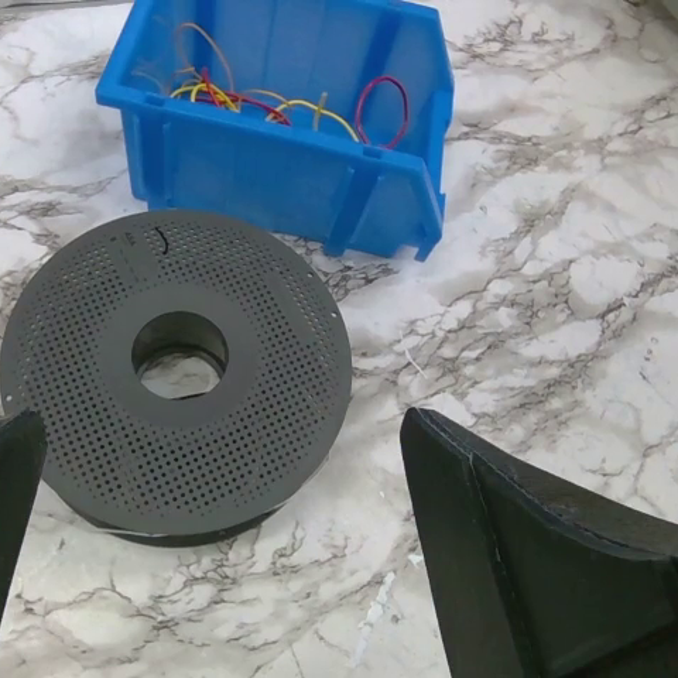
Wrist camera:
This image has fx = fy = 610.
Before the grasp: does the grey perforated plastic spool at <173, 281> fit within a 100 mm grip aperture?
no

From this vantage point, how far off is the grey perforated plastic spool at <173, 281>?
approximately 368 mm

